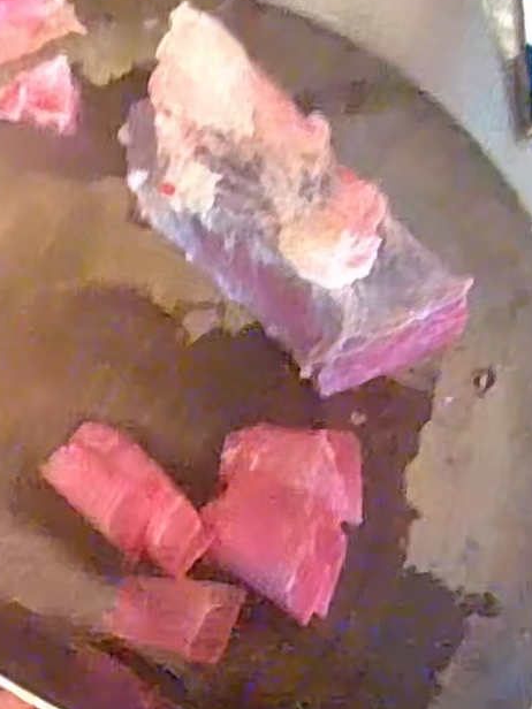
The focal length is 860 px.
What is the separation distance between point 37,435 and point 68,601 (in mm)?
76

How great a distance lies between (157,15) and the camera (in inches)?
17.03

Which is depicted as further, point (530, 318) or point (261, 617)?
point (530, 318)

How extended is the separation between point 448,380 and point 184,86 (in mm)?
182

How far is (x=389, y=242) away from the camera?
374 millimetres

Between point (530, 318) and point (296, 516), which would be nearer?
point (296, 516)

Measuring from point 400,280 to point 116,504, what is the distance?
0.501ft

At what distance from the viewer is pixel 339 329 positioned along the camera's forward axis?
14.65 inches

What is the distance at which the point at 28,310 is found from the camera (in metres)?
0.400

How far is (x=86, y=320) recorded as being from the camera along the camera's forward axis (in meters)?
0.400

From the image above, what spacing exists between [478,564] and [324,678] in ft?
0.285

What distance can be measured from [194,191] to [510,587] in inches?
8.96

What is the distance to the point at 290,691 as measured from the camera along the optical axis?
0.371 m

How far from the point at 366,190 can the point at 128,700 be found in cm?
24.0

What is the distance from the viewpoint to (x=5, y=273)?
1.319ft

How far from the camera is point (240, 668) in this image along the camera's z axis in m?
0.367

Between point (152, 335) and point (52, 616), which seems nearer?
point (52, 616)

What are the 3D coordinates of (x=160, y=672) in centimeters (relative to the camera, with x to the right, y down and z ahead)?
(-4.5, 13.6, 35.7)

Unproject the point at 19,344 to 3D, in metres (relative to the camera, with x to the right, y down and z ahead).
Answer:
(-0.115, -0.004, 0.396)

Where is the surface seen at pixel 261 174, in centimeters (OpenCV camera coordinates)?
(-0.2, -7.9, 38.8)

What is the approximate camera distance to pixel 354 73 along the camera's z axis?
438 millimetres
